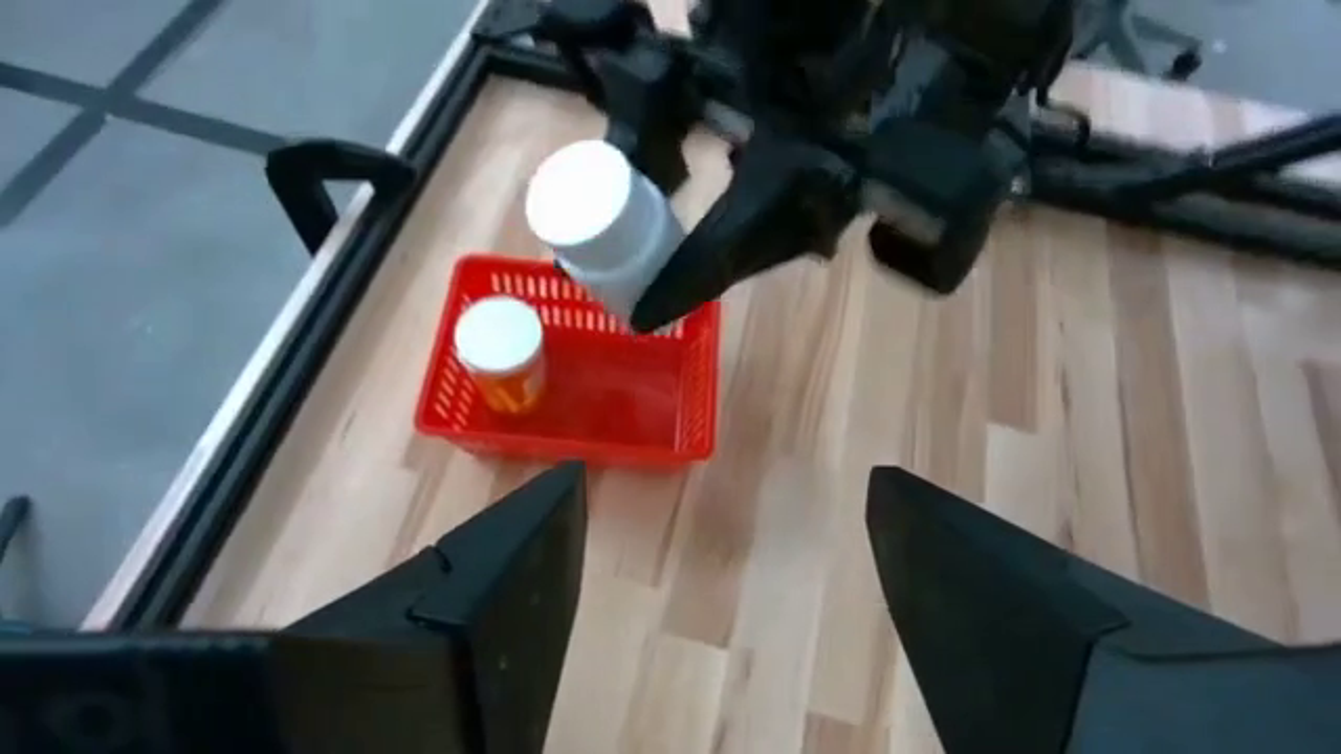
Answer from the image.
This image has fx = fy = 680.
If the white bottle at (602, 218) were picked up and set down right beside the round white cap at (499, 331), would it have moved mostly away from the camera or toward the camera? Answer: away from the camera
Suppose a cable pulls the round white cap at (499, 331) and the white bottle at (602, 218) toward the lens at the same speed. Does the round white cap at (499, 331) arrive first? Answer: no
